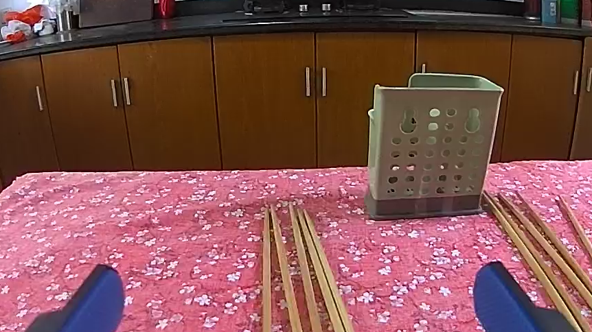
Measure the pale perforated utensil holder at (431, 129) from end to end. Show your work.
Actual size ≈ 15.8 cm
Edges: (431, 216), (437, 73)
Size in pixels = √((437 − 431)² + (216 − 73)²) = 143 px
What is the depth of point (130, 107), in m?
1.591
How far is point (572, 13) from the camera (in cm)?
176.6
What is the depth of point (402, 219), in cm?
44.3
